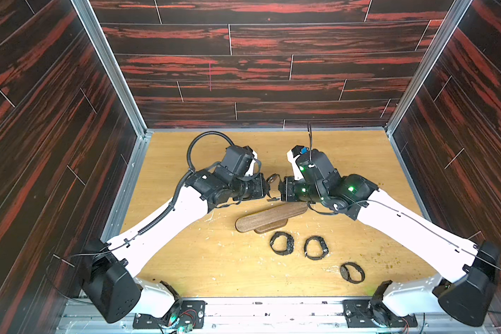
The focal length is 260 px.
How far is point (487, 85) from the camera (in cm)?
73.7
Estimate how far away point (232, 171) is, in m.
0.578
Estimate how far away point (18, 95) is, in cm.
61.9
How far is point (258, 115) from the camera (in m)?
1.181
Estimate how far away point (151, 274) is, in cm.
83.3
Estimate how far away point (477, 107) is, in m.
0.769
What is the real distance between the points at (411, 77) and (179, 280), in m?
1.138
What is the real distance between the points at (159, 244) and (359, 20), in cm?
88.7
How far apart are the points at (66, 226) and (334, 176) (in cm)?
78.4
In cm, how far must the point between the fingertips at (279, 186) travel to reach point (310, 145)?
16.4
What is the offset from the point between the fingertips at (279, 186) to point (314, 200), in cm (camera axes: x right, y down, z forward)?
6.5, 1.2, -16.2
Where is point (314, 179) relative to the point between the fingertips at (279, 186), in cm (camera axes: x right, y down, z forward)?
5.6, -4.0, -19.5
